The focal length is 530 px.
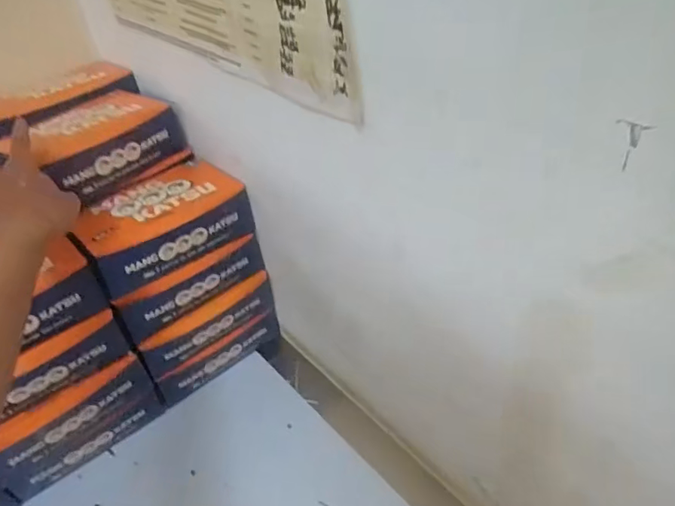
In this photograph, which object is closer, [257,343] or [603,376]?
[603,376]

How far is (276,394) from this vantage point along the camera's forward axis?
66.8 centimetres

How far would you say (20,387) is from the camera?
50.8 centimetres

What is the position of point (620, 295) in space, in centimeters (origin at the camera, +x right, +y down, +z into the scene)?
(14.6, 2.2, 27.4)

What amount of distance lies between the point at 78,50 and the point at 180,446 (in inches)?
22.62

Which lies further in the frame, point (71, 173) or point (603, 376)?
point (71, 173)

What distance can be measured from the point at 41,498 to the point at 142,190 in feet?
1.207

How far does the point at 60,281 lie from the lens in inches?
19.59

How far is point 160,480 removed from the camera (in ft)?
1.978

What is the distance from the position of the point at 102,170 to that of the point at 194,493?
1.218 feet

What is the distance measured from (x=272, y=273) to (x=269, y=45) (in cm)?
31.0

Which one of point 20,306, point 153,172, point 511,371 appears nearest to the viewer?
point 20,306

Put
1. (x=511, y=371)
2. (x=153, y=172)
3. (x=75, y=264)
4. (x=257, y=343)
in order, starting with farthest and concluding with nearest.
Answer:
(x=257, y=343) > (x=153, y=172) > (x=75, y=264) > (x=511, y=371)

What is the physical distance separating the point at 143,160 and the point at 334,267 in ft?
0.862

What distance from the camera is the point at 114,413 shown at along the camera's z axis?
1.965 ft

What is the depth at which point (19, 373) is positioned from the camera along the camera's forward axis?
19.47 inches

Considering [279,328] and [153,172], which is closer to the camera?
[153,172]

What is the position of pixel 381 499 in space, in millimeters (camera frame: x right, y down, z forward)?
(47, 260, 558)

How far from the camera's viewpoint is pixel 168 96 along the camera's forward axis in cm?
66.8

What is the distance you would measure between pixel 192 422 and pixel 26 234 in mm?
357

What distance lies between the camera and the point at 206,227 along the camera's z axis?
57.0 cm

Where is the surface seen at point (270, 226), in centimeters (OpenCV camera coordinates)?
(-7.8, -3.1, 62.0)

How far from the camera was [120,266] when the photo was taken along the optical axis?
524 mm
